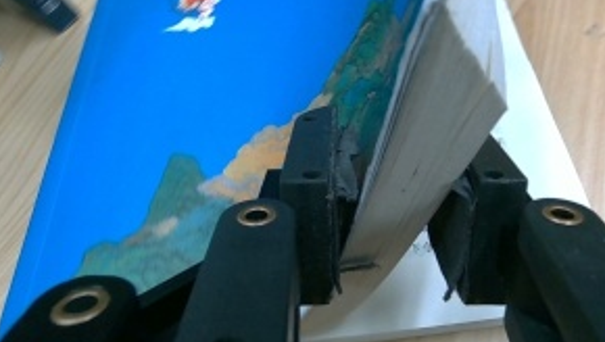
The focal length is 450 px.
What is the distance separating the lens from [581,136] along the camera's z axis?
159 mm

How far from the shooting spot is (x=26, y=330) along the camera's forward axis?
59mm

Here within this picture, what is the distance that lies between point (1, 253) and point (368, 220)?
0.155 metres

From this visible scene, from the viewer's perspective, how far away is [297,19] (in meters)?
0.174

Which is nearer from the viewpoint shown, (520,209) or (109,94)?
(520,209)

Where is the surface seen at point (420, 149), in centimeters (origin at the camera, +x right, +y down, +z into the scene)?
(1.9, -0.4, 7.3)

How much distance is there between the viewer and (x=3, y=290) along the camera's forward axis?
0.170 meters

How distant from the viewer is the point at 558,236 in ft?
0.213

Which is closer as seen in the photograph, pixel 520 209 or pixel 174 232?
pixel 520 209

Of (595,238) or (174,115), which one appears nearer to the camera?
(595,238)

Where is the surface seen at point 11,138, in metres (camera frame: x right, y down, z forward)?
(-0.123, -0.014, 0.207)

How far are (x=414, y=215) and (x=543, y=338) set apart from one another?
0.098 ft

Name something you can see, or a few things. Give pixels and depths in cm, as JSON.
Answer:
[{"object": "blue cover", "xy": [226, 65], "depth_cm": 17.0}]

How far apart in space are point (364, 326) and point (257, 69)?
95 millimetres

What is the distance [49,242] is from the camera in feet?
0.525

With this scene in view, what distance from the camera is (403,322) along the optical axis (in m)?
0.131

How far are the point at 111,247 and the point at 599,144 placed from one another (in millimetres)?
173

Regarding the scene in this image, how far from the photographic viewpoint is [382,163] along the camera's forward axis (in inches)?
2.92
